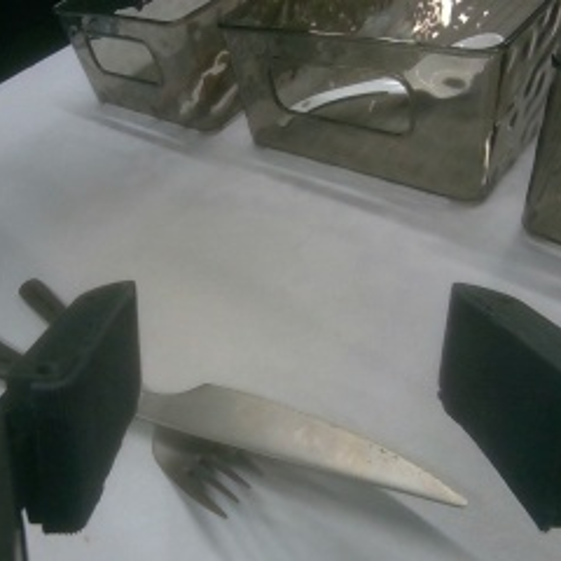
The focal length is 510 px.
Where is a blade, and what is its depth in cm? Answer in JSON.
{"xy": [225, 414], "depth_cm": 18.2}
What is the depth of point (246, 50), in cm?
27.1
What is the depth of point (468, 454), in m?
0.168
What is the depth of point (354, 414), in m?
0.187
